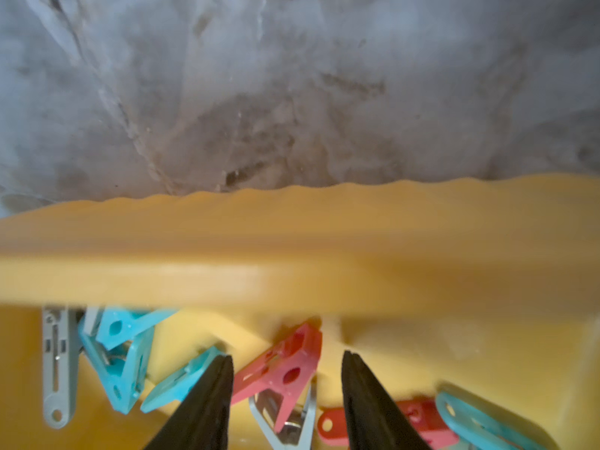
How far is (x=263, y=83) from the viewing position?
77 mm

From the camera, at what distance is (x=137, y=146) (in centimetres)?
8.9

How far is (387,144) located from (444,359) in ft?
0.276

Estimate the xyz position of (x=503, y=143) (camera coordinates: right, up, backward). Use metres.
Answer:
(0.059, 0.022, -0.076)

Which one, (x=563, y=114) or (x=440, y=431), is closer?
(x=563, y=114)

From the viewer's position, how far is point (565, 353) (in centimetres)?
9.7

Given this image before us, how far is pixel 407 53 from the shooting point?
0.070 metres

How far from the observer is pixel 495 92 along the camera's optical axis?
0.072 meters

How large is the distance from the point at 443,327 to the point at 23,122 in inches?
6.90

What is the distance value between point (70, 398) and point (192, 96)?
12.7cm

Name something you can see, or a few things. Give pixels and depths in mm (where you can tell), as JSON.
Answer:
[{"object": "box", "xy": [284, 241]}, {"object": "red pin", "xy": [284, 374], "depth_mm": 96}]

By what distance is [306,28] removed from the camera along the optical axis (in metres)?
0.071

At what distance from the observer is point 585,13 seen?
64 millimetres

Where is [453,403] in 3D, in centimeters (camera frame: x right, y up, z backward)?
(6.2, -6.7, -10.5)

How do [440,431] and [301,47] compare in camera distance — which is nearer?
[301,47]

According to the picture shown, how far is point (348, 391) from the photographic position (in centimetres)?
9.0

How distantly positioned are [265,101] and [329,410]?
0.419ft
